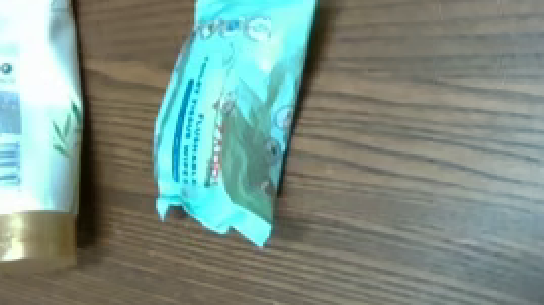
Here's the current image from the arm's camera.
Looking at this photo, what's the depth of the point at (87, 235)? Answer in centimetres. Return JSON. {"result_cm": 38.9}
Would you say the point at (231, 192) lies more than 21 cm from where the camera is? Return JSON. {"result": true}
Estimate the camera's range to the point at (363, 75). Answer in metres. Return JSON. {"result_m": 0.314}
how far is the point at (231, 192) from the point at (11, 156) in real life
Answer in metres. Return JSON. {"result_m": 0.135}
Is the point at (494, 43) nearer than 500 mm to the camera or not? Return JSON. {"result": true}
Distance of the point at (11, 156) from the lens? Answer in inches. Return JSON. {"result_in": 13.9}
